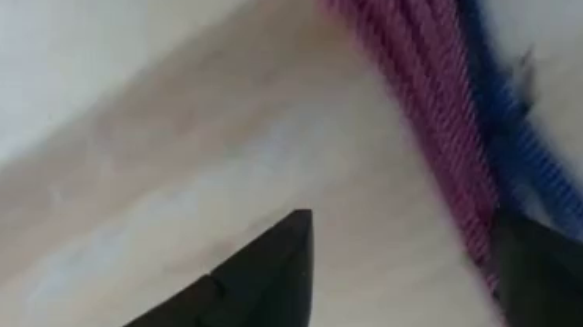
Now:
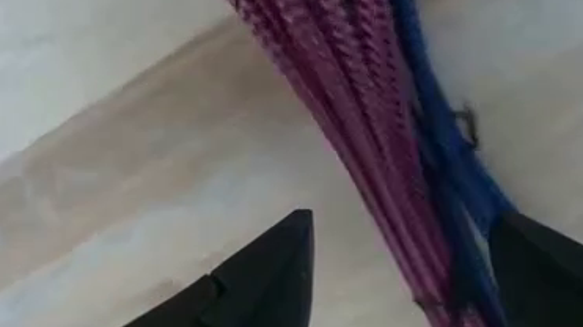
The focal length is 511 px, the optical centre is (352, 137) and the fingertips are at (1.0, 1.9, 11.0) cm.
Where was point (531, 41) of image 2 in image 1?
out of view
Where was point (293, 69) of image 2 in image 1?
[362, 23]
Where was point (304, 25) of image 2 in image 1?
out of view
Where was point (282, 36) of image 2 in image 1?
out of view
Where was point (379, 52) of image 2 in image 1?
[446, 8]
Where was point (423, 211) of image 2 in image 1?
[476, 174]
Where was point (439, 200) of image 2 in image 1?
[495, 160]
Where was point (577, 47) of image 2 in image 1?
out of view
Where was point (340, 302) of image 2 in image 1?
[396, 259]
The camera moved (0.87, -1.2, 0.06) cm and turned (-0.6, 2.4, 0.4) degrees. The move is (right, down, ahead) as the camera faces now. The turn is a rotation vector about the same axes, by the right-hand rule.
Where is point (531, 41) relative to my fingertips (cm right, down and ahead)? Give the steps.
Match in image 1: out of view, so can't triangulate
Depth by eye ≈ 12.2 cm
Right of the camera = (x − centre x) × depth / focal length = (531 − 352) × 12.2 / 511 = 4.3 cm
Down from the camera = (y − centre y) × depth / focal length = (41 − 137) × 12.2 / 511 = -2.3 cm
From the fingertips = (right, down, depth) − fingertips = (4.3, -2.3, 12.2) − (1.0, 1.9, 11.0) = (3.3, -4.2, 1.2) cm
Would closing now pinch that exact spot? no
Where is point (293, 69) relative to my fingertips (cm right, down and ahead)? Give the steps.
Match in image 1: (362, 23)
Lens distortion: small
Without the rotation = (362, 23) rotated by (0.6, -2.4, -0.4) degrees = (340, 17)
Parallax in y = 17 − 69 = -52 px
Pixels from centre = 17 − 137 = -120 px
Depth = (focal length × move down − pixels from centre × move ahead) / parallax = (511 × (-1.2) − (-120) × 0.06) / (-52) = (-613.2 − (-7.2)) / (-52) = -606 / (-52) = 11.7 cm
Right of the camera = (x − centre x) × depth / focal length = (293 − 352) × 11.7 / 511 = -1.4 cm
Down from the camera = (y − centre y) × depth / focal length = (69 − 137) × 11.7 / 511 = -1.6 cm
From the fingertips = (right, down, depth) − fingertips = (-1.4, -1.6, 11.7) − (1.0, 1.9, 11.0) = (-2.4, -3.5, 0.7) cm
Would closing now pinch that exact spot? no
